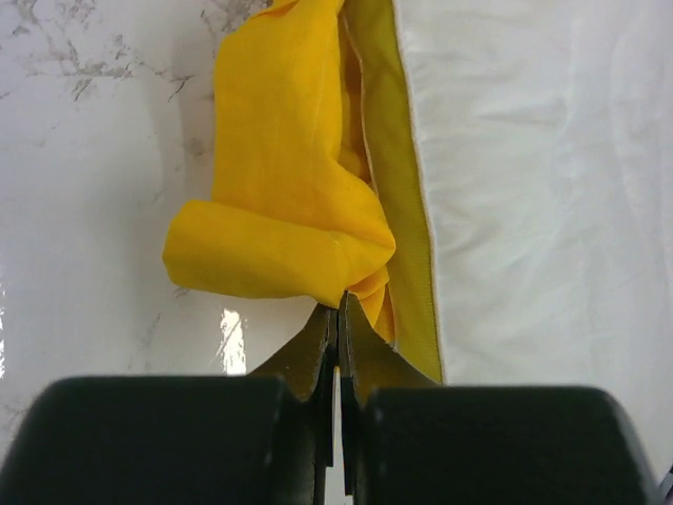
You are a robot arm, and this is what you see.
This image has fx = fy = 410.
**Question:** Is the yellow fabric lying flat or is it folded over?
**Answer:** The yellow fabric is folded over and bunched up near the gripper tips.

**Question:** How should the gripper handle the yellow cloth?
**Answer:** Pinch it firmly by a raised fold and lift it slowly so the soft fabric doesn't slip or snag.

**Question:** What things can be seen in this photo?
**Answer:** There is a yellow cloth, a white piece of fabric, a pale marbled surface and a dark two-fingered gripper.

**Question:** What's the camera's distance to the point near (284, 210)? Answer in a sentence.
**Answer:** The point near (284, 210) appears at a camera distance of 18.1 centimetres.

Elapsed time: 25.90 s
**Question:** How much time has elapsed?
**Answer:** The elapsed time is 25.90 s.

**Question:** Depth estimate for the point at (267, 94), please. Answer in a sentence.
**Answer:** Measured from the camera, the point at (267, 94) is 17.6 centimetres away.

